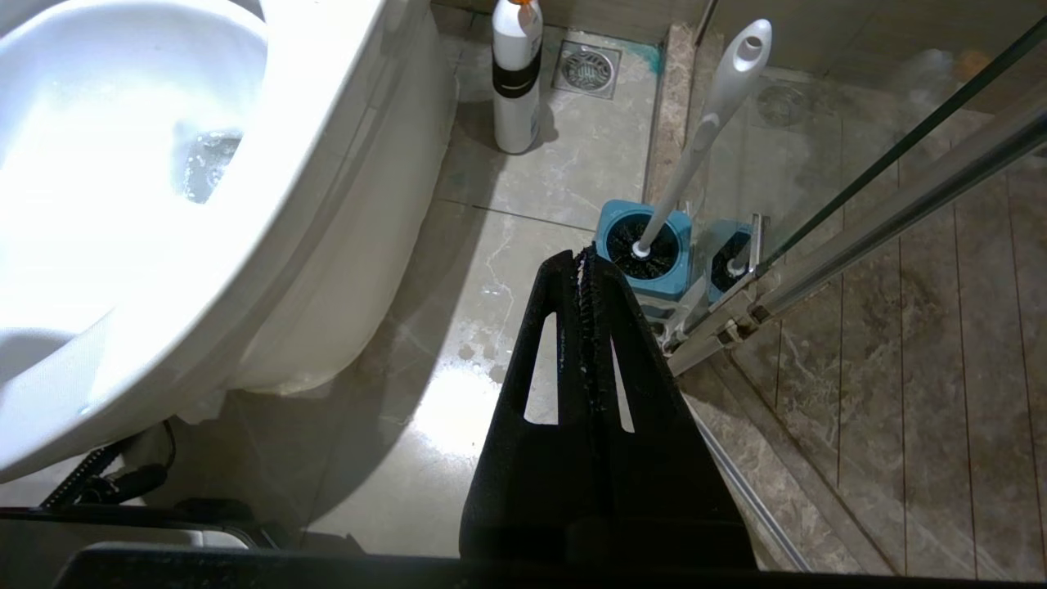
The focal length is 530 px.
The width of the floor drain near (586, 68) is 95 millimeters.
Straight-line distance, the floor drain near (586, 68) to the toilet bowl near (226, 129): 556 millimeters.
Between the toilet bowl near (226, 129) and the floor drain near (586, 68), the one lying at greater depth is the floor drain.
